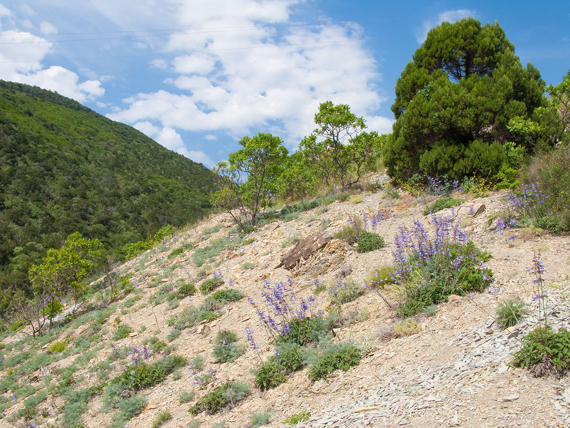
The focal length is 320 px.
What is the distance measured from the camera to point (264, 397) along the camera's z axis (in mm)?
4000

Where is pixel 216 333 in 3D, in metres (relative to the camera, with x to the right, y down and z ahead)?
(-1.33, 2.32, 6.26)

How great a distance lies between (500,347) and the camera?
3.04m

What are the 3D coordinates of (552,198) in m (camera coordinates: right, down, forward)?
(4.67, -0.27, 5.63)

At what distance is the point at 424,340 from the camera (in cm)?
365

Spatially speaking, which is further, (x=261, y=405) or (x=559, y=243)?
(x=559, y=243)

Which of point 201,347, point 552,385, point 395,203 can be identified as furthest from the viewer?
point 395,203

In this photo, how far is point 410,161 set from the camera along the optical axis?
10.3 meters

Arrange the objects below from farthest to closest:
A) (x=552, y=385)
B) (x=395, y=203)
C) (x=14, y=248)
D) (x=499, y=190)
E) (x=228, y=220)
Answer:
(x=14, y=248) → (x=228, y=220) → (x=395, y=203) → (x=499, y=190) → (x=552, y=385)

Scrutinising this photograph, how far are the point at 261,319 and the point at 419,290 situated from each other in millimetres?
2293

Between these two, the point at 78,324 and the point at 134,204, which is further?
the point at 134,204

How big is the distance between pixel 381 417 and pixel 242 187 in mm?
14880

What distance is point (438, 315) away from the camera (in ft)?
13.2

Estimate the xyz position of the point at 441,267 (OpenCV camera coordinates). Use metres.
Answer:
(2.16, 0.74, 4.43)

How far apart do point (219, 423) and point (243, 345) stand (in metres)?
1.66

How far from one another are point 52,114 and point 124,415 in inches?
3263

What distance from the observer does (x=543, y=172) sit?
20.2ft

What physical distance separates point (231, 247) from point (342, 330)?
742cm

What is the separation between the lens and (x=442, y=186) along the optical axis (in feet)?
29.6

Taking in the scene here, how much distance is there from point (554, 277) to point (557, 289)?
40 cm

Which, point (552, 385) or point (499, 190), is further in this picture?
point (499, 190)

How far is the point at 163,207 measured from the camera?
53000 mm

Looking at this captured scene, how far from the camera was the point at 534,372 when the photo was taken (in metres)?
2.63
